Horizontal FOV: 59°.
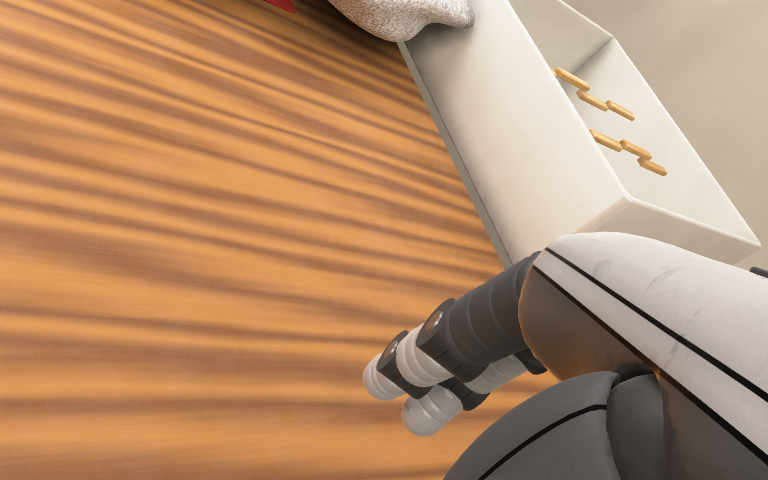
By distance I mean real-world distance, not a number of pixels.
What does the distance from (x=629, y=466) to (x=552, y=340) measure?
35 millimetres

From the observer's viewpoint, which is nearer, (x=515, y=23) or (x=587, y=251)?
(x=587, y=251)

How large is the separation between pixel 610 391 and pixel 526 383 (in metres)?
0.798

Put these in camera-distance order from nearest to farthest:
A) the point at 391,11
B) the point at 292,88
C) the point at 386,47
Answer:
the point at 292,88 → the point at 391,11 → the point at 386,47

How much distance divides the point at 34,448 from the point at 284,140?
1.552ft

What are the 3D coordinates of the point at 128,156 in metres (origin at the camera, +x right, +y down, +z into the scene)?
(-0.242, -0.079, 0.646)

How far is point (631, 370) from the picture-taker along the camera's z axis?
9.0 cm

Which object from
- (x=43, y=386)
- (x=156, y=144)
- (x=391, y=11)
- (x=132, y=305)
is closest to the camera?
(x=43, y=386)

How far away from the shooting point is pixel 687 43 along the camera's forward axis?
1875 mm

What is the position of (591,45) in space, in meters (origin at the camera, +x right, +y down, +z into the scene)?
(0.460, -0.431, 1.511)

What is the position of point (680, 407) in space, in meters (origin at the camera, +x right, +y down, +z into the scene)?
(0.032, 0.018, 0.073)

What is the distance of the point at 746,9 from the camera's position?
177.2 centimetres

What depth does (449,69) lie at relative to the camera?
3.789 feet

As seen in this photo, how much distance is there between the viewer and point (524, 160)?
3.340ft

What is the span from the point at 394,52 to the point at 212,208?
629 millimetres

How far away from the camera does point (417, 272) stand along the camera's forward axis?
84.4 cm

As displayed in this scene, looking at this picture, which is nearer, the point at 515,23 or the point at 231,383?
the point at 231,383

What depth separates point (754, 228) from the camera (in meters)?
1.689

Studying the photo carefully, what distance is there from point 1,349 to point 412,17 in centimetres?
79.9

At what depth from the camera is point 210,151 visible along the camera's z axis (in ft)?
2.382

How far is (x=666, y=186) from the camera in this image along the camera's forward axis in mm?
1379

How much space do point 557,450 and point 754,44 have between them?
1979 mm

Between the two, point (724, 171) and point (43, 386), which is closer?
point (43, 386)
